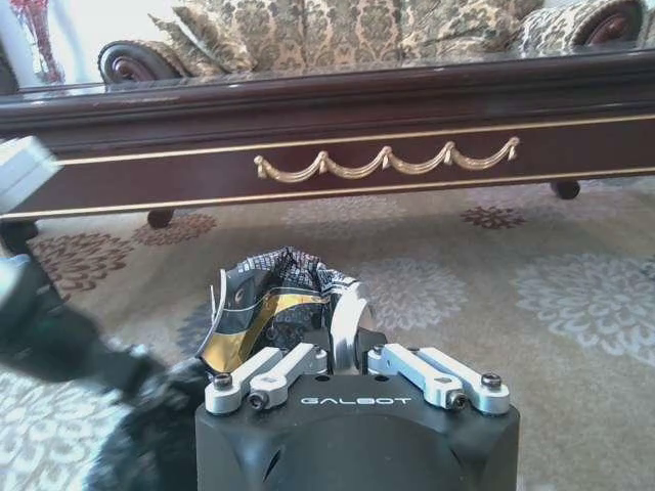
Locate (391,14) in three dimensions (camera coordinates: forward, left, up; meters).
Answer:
(2.141, -0.370, 1.257)

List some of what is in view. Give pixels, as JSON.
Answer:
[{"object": "crumpled wrapper", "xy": [268, 306]}]

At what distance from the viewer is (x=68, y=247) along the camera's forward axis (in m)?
1.398

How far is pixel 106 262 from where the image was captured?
49.72 inches

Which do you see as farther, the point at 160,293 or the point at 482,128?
the point at 160,293

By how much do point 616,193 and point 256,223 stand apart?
1329 mm

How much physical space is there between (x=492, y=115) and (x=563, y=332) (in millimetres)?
463

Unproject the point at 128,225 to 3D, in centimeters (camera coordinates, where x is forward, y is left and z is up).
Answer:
(154.7, 75.4, 8.7)

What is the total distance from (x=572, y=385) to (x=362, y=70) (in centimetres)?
63.6

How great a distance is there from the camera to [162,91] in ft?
2.043

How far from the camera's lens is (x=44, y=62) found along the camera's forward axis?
234.6 cm

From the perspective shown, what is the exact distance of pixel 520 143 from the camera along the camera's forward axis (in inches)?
26.87

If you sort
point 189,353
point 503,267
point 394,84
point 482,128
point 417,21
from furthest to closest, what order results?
point 417,21, point 503,267, point 189,353, point 482,128, point 394,84

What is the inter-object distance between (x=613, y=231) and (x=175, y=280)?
1292 millimetres

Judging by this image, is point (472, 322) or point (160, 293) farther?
point (160, 293)

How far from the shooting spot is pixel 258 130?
67.2cm

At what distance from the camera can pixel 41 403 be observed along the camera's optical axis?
28.90 inches

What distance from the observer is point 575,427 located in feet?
1.979
